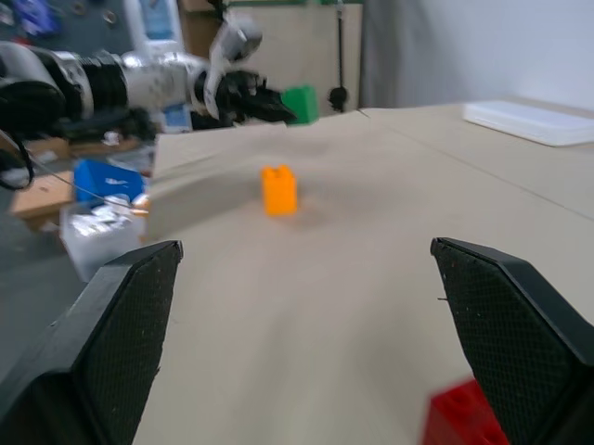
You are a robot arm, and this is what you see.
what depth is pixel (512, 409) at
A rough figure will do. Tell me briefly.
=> Looking through the camera, pixel (512, 409) is about 7 centimeters away.
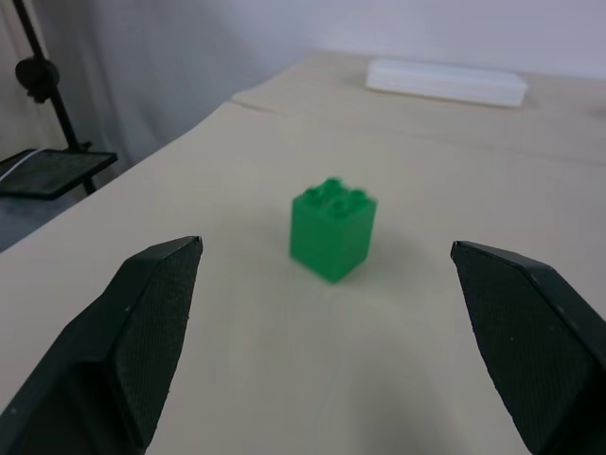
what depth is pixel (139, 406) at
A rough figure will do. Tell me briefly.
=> Looking through the camera, pixel (139, 406) is about 6 centimeters away.
